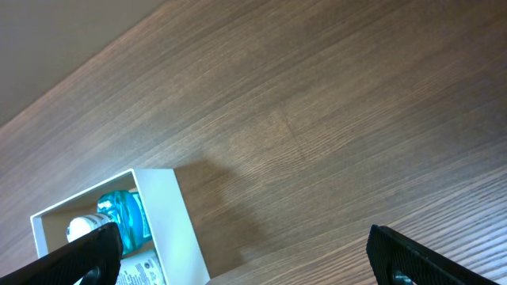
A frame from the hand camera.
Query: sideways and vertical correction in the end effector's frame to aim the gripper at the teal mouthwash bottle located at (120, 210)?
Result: The gripper should go 6.1 inches to the left and 5.0 inches down.
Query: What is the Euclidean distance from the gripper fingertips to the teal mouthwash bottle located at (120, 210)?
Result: About 10.3 inches straight-line.
